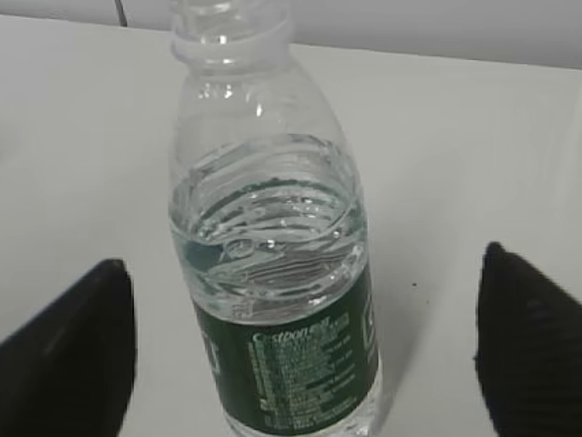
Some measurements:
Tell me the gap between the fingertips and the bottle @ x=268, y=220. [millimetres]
Distance from the fingertips to the bottle @ x=268, y=220: 73mm.
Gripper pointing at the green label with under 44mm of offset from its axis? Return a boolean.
false
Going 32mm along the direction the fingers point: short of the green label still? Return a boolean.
true
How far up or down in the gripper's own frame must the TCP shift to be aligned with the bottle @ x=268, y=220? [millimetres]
You'd move 25mm down.
